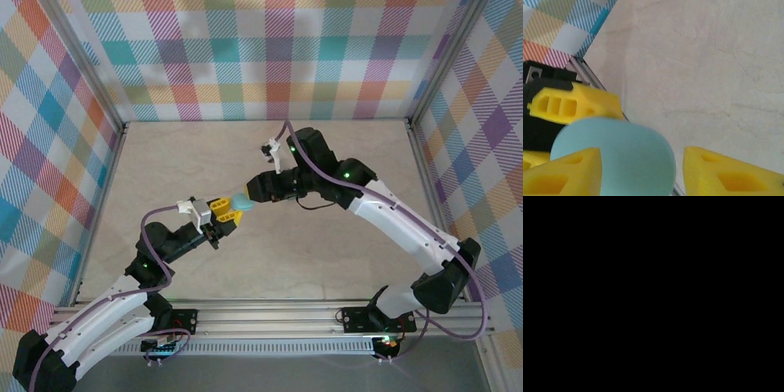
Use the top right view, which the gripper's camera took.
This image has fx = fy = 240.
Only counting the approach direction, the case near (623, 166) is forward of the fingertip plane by 7mm.
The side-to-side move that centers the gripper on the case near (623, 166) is 8mm to the left.
